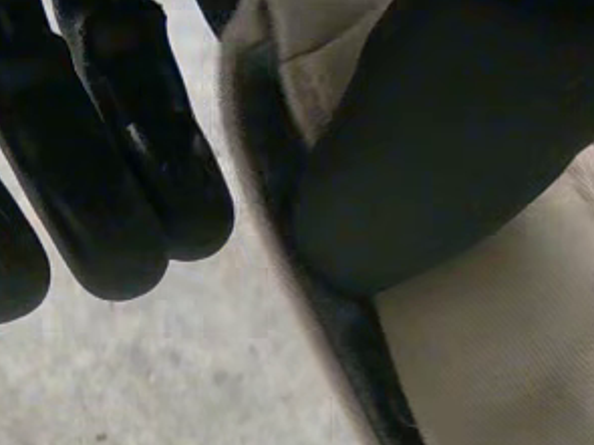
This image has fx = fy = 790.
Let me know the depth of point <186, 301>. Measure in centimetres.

76.6

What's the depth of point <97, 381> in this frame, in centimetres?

69.2

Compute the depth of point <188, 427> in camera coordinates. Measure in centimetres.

70.6

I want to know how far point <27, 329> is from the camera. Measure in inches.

27.0

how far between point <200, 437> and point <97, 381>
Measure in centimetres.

10.8

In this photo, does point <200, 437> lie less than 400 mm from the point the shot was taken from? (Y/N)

N

